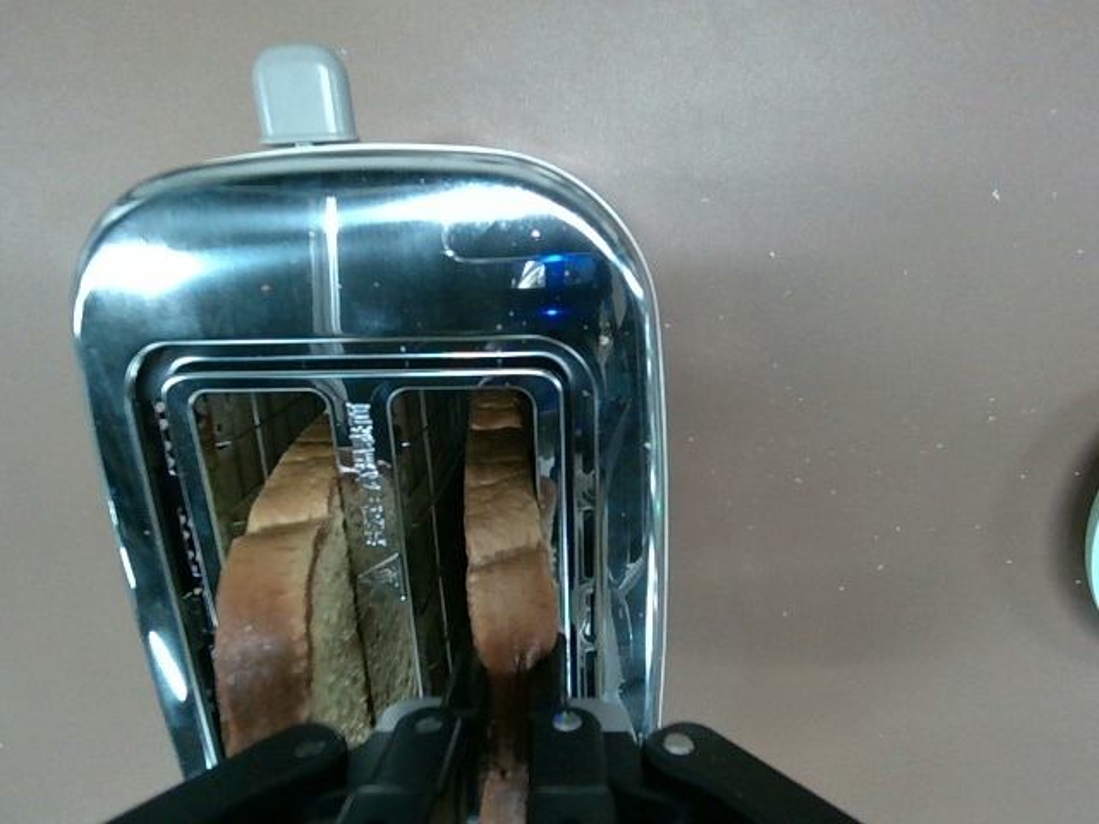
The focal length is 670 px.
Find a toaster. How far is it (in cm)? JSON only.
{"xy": [330, 278], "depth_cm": 15.4}
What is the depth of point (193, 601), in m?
0.189
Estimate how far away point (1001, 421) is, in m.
0.344
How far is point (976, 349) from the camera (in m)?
0.333
